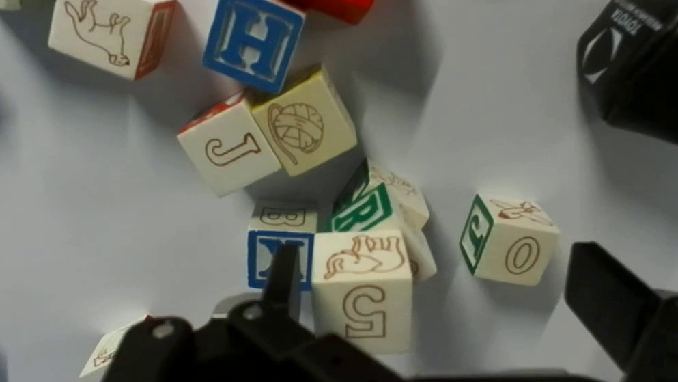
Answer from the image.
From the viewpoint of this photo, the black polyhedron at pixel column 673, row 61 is 0.16 meters away.
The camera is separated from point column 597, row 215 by 0.24 meters.
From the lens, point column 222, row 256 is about 0.25 meters away.
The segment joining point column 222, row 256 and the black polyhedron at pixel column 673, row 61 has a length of 0.20 meters.
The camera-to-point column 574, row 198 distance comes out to 0.23 meters.
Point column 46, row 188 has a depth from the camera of 0.23 meters.
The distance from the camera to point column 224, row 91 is 0.21 meters.
